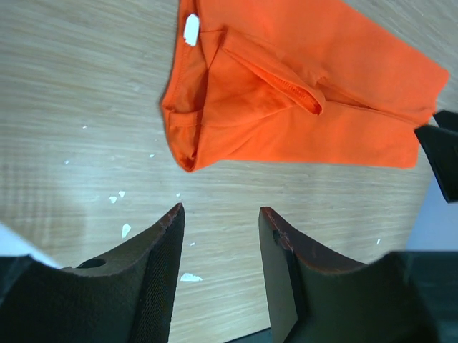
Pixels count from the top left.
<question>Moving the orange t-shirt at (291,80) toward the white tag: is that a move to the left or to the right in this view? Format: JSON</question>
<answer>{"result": "left"}</answer>
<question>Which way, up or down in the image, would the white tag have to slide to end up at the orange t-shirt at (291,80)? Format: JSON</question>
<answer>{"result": "down"}</answer>
